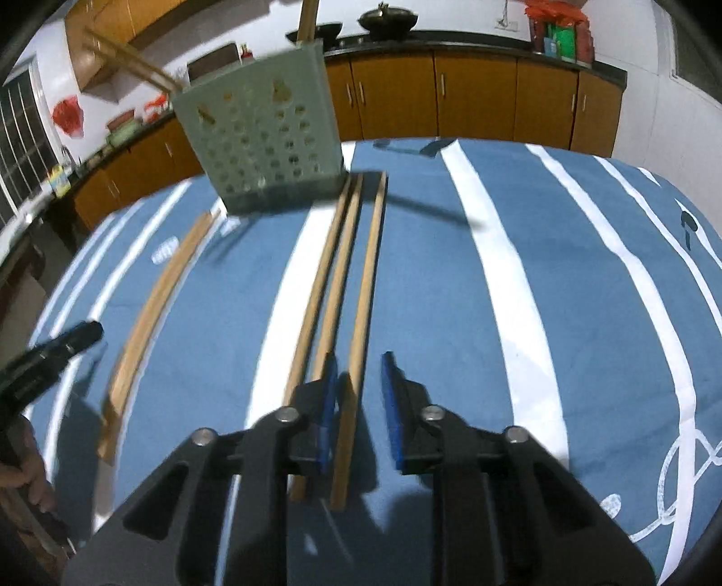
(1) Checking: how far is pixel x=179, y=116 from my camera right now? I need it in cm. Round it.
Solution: 16 cm
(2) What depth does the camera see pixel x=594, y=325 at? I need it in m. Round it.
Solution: 0.12 m
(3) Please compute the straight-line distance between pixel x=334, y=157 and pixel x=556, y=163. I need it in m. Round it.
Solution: 0.28 m
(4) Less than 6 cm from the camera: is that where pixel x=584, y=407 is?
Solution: No
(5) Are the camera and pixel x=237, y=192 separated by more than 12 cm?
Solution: Yes
